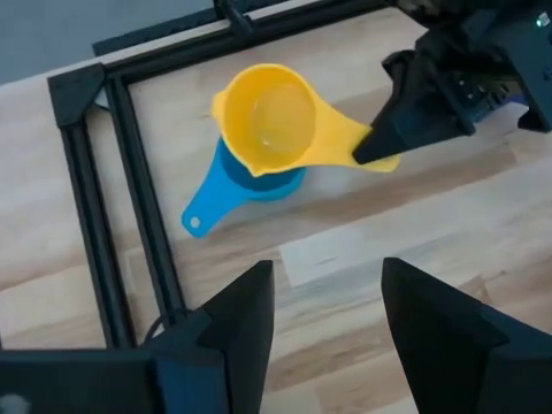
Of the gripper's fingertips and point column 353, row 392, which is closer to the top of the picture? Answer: The gripper's fingertips are closer to the top edge than point column 353, row 392.
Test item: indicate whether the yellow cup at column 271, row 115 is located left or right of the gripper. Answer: For the yellow cup at column 271, row 115, it's left.
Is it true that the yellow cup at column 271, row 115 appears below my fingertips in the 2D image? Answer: No.
